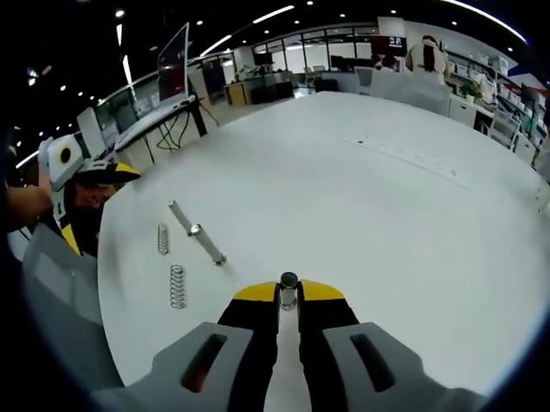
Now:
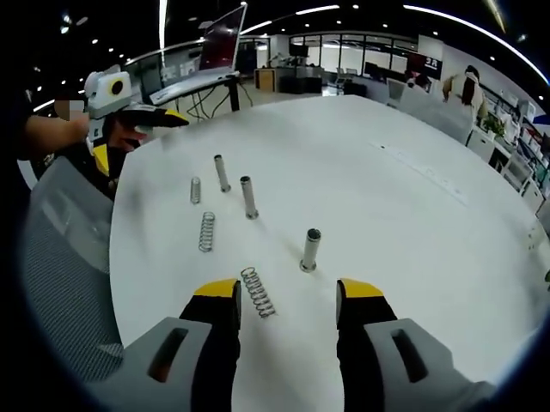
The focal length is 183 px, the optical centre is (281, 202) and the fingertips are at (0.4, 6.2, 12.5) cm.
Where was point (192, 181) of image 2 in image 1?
[159, 229]
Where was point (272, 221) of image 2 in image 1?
[242, 263]
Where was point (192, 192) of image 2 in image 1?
[160, 242]
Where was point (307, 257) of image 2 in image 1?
[284, 300]
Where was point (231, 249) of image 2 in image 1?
[203, 302]
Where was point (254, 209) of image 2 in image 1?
[220, 255]
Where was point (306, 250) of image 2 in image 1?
[282, 295]
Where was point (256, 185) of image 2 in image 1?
[223, 222]
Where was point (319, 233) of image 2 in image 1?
[293, 279]
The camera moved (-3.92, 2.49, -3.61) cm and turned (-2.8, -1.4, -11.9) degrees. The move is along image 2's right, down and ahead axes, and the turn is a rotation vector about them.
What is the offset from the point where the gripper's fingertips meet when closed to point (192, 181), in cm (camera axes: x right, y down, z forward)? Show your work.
Match in image 1: (159, 229)
Lens distortion: too large to triangulate
Depth by eye ≈ 27.5 cm
Right of the camera ≈ -14.7 cm
Down from the camera ≈ -3.4 cm
From the fingertips = (right, down, depth) − fingertips = (-14.7, -3.4, 27.5) − (0.4, 6.2, 12.5) = (-15.1, -9.6, 15.0) cm
Between the fingers? no
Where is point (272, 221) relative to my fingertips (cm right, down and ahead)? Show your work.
Match in image 1: (242, 263)
Lens distortion: too large to triangulate
Depth by eye ≈ 22.6 cm
Right of the camera = (x − centre x) × depth ÷ focal length = (272 − 281) × 22.6 ÷ 183 = -1.1 cm
Down from the camera = (y − centre y) × depth ÷ focal length = (221 − 202) × 22.6 ÷ 183 = 2.3 cm
From the fingertips = (right, down, depth) − fingertips = (-1.1, 2.3, 22.6) − (0.4, 6.2, 12.5) = (-1.5, -3.9, 10.1) cm
Between the fingers? no
